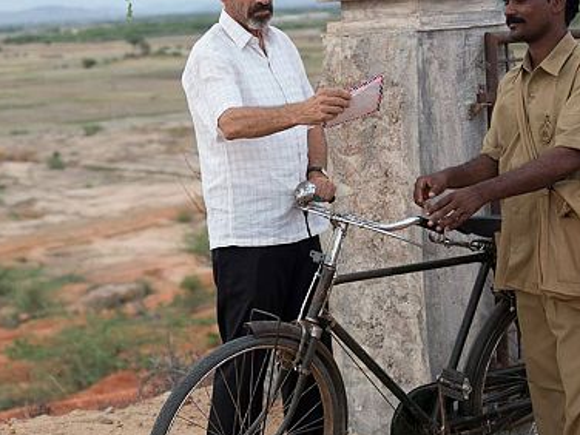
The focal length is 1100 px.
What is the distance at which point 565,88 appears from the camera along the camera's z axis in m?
3.71

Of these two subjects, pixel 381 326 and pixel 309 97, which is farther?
pixel 381 326

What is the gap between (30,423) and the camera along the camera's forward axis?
19.8 ft

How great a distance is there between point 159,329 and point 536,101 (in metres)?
8.27

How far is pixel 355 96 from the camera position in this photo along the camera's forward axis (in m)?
3.56

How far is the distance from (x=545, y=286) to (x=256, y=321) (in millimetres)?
993

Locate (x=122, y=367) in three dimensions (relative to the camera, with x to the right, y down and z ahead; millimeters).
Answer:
(-1538, 1382, 10048)

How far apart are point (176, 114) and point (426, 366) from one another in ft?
95.8

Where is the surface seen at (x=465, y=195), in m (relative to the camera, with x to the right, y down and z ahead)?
(0.57, -0.07, 3.62)

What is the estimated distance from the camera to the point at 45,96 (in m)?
41.4

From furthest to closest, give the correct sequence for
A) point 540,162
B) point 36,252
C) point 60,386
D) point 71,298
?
point 36,252, point 71,298, point 60,386, point 540,162

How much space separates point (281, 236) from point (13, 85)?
44.9 m

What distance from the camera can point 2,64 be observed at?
61.8 m

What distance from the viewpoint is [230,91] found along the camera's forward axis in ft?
12.5

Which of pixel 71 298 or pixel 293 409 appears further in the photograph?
pixel 71 298

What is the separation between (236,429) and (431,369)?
1.16 meters

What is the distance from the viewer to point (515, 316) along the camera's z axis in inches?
172

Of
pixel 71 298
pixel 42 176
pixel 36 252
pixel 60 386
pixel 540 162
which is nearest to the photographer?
pixel 540 162

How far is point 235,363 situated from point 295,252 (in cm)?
52

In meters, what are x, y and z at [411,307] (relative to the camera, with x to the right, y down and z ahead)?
(0.53, 0.39, 4.86)

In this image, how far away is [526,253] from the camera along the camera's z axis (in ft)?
13.0

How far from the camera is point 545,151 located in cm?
370

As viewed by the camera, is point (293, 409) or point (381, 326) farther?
point (381, 326)
